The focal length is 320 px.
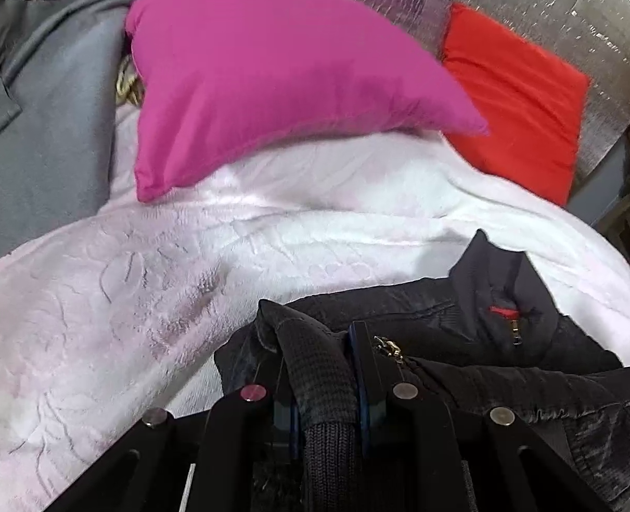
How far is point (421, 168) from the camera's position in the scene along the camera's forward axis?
1.169 feet

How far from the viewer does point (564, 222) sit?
1.516 feet

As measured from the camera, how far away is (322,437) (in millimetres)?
73

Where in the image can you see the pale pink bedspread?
(78, 308)

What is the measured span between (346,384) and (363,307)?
0.176m

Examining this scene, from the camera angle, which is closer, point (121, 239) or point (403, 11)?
point (121, 239)

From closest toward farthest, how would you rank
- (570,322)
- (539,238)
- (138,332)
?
(138,332) → (570,322) → (539,238)

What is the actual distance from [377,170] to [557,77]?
580 millimetres

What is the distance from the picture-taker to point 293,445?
0.068m

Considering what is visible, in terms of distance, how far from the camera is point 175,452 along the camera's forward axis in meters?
0.063

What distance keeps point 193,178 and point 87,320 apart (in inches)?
5.91

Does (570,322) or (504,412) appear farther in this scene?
(570,322)

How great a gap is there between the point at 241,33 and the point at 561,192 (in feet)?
2.243

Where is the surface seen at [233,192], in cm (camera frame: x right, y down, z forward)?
(-8.9, -6.8, 33.3)

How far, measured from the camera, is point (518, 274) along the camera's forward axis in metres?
0.308

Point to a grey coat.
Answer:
[21,111]

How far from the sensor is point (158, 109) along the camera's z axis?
0.652ft

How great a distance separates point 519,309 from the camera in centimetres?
28.4

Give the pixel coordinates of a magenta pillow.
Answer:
[260,68]

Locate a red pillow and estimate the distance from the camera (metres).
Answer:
(515, 99), 0.486 metres

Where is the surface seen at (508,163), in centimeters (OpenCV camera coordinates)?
(35.6, -16.9, 49.4)

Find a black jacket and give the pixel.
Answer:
[521, 360]
